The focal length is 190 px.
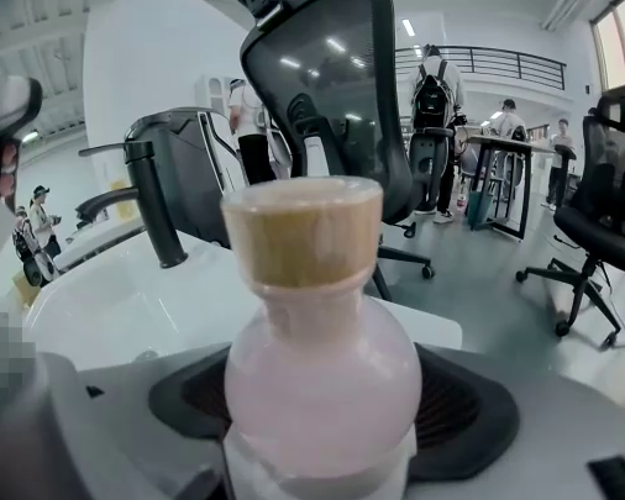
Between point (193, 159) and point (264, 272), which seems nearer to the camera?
point (264, 272)

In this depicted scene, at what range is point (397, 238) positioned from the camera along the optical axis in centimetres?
129.4

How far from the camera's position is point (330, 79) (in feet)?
1.23

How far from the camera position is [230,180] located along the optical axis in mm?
1306

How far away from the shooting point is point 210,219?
4.000 feet

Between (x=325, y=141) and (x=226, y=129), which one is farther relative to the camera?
(x=226, y=129)

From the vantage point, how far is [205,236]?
120.3cm

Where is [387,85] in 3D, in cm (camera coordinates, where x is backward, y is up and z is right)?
(-31.5, 36.5, 16.0)

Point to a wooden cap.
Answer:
(303, 231)

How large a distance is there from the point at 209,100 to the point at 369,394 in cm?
295.0

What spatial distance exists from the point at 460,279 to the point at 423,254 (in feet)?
0.95

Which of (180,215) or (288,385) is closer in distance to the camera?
(288,385)

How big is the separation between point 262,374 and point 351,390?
0.099 ft

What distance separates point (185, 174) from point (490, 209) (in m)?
2.47

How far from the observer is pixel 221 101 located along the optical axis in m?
1.96

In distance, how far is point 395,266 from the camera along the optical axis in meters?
1.01

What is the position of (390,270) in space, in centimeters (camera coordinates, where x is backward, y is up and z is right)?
(-97.7, -11.7, 43.3)

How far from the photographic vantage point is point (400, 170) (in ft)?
1.42
